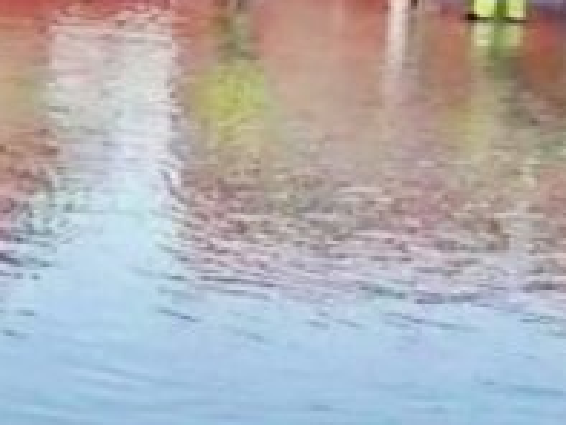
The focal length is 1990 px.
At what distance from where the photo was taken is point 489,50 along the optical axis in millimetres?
14413

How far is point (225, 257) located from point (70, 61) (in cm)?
542

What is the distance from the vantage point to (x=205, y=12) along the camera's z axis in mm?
15937

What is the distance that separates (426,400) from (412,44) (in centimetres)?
931

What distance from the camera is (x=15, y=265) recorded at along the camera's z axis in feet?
21.7

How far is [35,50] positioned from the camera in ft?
41.5

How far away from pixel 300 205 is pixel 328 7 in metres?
9.48

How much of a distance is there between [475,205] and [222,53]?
5.13 meters

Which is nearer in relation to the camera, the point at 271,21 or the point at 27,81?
the point at 27,81

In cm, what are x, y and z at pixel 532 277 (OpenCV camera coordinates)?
(87, 23, 689)

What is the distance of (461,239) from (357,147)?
6.69ft

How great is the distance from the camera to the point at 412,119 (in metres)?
10.4

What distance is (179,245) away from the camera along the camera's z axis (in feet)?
23.1

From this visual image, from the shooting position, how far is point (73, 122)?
9.70m

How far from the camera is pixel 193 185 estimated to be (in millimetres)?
8201

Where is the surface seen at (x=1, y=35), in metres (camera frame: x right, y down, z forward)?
(-1.88, -1.18, 13.39)

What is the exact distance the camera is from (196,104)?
34.2 feet

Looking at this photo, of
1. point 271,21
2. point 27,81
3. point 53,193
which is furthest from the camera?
point 271,21

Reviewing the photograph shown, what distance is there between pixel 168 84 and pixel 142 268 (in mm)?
4611

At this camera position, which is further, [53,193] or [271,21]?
[271,21]

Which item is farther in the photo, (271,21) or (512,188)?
(271,21)

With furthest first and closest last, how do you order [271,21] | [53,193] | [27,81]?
1. [271,21]
2. [27,81]
3. [53,193]

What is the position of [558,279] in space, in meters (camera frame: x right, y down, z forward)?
(0.96, 0.23, 6.86)
